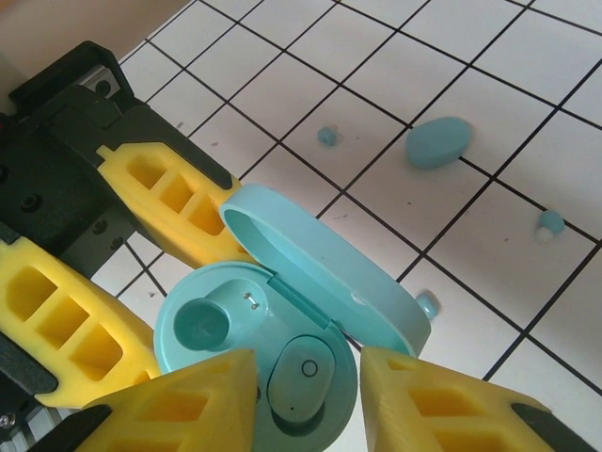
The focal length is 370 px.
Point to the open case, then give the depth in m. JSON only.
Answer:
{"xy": [324, 265], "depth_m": 0.084}

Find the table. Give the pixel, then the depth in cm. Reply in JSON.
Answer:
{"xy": [395, 56], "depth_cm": 42.9}

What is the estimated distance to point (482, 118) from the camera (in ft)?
1.223

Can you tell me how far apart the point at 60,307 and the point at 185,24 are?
56.1cm

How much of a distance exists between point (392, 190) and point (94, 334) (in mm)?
312

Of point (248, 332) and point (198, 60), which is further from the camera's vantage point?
point (198, 60)

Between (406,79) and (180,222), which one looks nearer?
(180,222)

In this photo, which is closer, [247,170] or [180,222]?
[180,222]

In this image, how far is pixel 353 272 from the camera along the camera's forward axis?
0.279 ft

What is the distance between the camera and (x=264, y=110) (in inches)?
17.40

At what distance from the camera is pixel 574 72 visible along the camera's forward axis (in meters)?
0.369

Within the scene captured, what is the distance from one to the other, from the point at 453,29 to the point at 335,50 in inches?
5.42

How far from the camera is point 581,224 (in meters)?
0.313

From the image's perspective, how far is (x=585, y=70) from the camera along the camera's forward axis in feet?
1.204

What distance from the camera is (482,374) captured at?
288mm

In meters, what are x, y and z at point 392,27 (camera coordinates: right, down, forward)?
(0.112, -0.245, 0.447)

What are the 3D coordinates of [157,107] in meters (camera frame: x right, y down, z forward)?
(-0.188, -0.160, 0.486)

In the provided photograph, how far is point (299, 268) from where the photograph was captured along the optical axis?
0.105 meters

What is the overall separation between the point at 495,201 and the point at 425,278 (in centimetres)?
9.7

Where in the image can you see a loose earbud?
(425,303)
